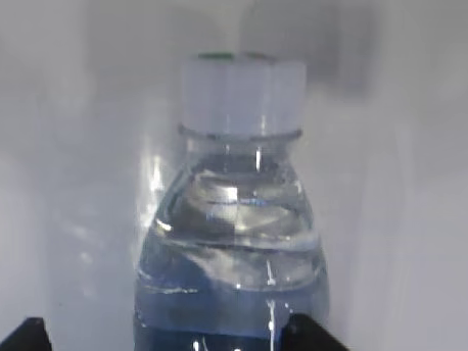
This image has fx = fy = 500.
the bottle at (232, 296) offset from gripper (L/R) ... Right: 2 centimeters
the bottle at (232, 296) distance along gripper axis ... 2 centimeters
